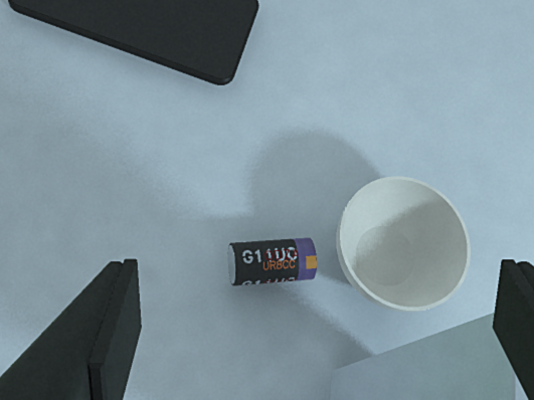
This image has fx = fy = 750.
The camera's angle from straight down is 22°.
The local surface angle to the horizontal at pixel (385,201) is 54°.
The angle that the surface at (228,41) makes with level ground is 0°.
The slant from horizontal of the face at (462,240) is 82°.
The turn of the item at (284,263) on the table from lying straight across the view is 7°.
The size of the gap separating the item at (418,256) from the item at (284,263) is 1.3 cm.
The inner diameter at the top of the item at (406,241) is 7.9 cm.
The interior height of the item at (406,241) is 3.6 cm.
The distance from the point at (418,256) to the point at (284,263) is 9.8 cm.
